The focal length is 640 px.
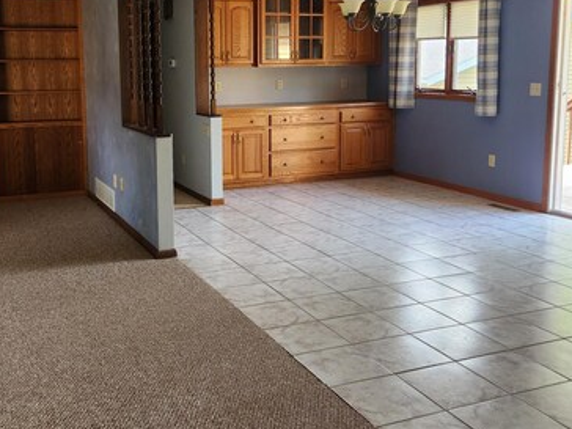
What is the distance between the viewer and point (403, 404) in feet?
9.16

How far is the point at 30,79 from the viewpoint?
6354mm

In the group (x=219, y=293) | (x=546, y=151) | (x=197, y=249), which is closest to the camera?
(x=219, y=293)

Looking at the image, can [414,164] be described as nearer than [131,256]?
No

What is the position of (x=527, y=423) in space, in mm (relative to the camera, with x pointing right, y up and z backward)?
(929, -806, -2711)

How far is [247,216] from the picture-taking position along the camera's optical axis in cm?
602

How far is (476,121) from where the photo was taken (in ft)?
22.5

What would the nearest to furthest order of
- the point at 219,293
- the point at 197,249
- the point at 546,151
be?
the point at 219,293 → the point at 197,249 → the point at 546,151

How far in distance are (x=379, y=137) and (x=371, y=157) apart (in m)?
0.27

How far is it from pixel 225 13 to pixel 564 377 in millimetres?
5147

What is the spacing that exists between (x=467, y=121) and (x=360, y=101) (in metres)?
1.69

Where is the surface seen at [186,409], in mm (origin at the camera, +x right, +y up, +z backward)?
(-411, -788, -2653)

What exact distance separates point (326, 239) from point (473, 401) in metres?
2.51

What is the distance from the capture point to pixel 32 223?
5.43 metres

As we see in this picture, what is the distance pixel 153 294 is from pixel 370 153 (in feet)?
15.4

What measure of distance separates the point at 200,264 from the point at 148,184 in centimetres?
72

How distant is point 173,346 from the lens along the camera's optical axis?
3.21 metres

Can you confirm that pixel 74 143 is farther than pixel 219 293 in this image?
Yes

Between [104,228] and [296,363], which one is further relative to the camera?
[104,228]

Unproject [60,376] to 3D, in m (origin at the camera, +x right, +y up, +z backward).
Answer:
(-1.02, -0.73, -2.86)

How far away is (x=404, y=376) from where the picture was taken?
3028 millimetres

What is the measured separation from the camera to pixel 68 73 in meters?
6.48

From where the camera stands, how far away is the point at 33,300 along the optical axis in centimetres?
371
